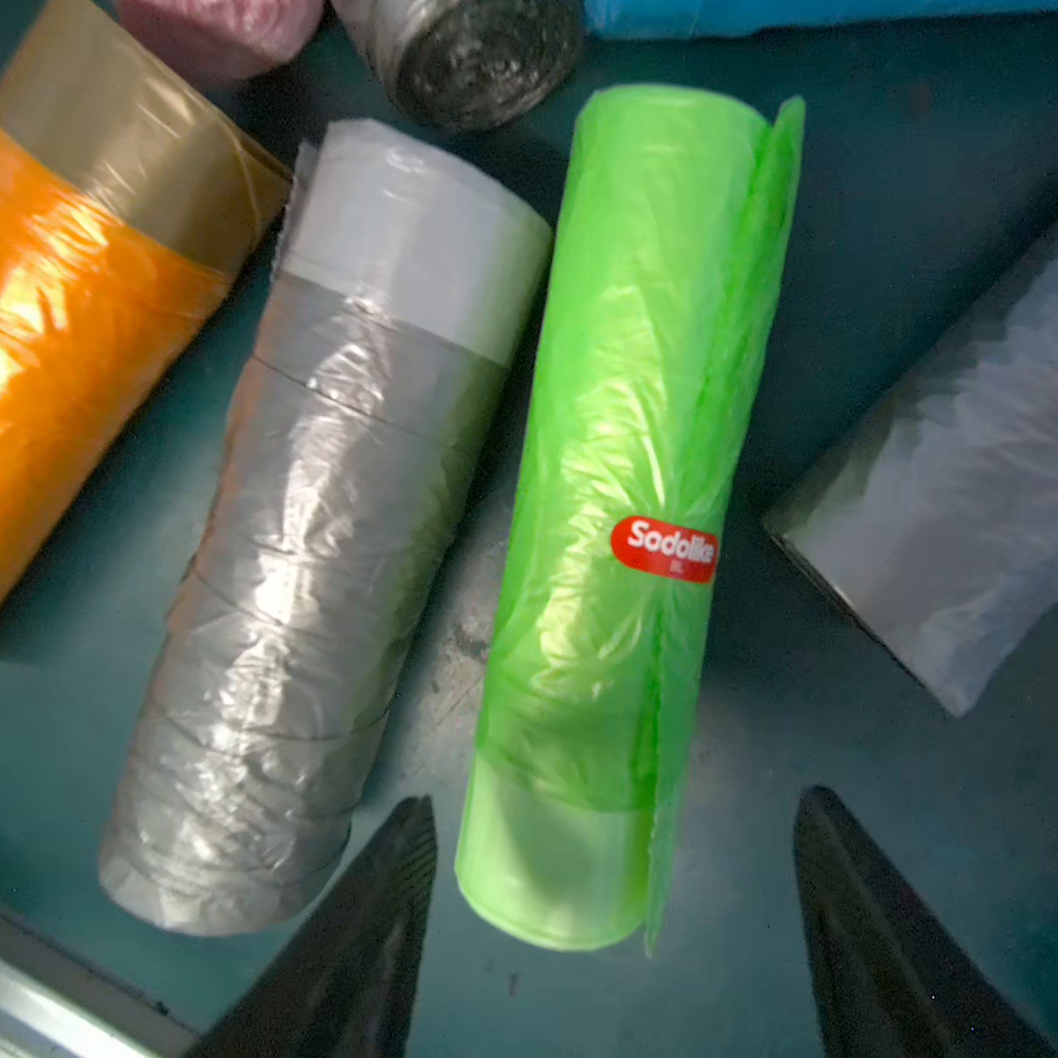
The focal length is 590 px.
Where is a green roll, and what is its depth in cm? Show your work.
Position in the image: (681, 178)
Opposite edges: (517, 496), (720, 532)
Size in pixels = sqrt((720 - 517)^2 + (532 - 496)^2) = 206 px
Actual size ≈ 3.9 cm
Distance from the camera = focal length * actual size / size in pixels = 590 * 3.9 / 206 = 11.2 cm
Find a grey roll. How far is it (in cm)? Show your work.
Position in the image: (410, 248)
Opposite edges: (212, 934), (440, 151)
Size in pixels = sqrt((440 - 212)^2 + (934 - 151)^2) = 816 px
Actual size ≈ 14.3 cm
Distance from the camera = focal length * actual size / size in pixels = 590 * 14.3 / 816 = 10.3 cm
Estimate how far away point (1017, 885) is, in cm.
15.1
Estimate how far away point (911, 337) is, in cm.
14.4
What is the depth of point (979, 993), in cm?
6.1
